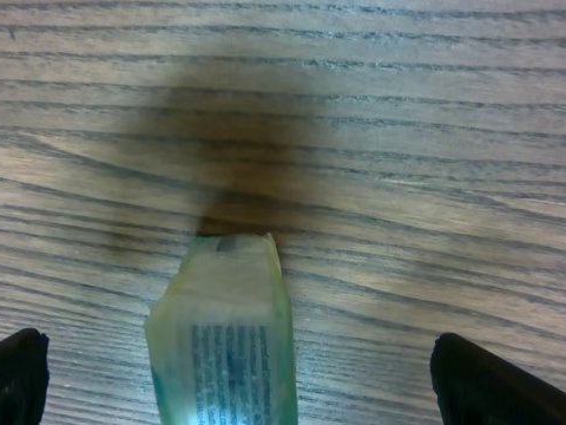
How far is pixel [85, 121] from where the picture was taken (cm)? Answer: That's 10.8 centimeters.
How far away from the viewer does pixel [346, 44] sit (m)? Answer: It's about 0.107 meters away.
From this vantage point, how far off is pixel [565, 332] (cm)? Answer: Depth: 12.9 centimeters.
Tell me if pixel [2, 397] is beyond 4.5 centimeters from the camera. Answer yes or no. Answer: Yes
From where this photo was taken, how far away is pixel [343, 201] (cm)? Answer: 11.7 centimeters, roughly.
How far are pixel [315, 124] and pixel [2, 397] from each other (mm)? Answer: roughly 100 millimeters
